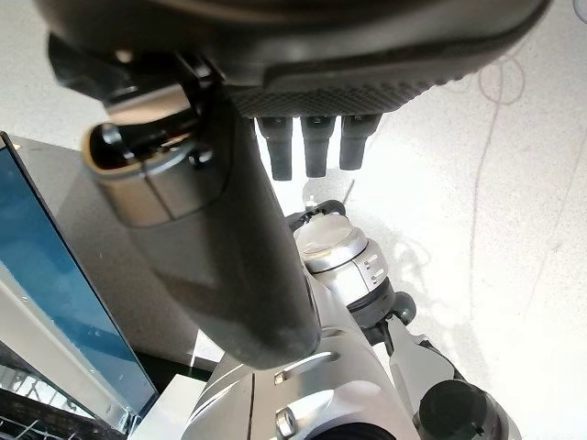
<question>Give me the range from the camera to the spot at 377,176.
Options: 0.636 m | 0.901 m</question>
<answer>0.636 m</answer>
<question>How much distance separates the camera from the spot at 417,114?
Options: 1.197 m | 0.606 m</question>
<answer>0.606 m</answer>
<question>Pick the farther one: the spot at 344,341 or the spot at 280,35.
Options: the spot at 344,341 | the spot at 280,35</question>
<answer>the spot at 344,341</answer>
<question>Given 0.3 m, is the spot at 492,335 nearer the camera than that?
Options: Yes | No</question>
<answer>No</answer>
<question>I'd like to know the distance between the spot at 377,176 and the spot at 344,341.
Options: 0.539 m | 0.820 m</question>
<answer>0.539 m</answer>
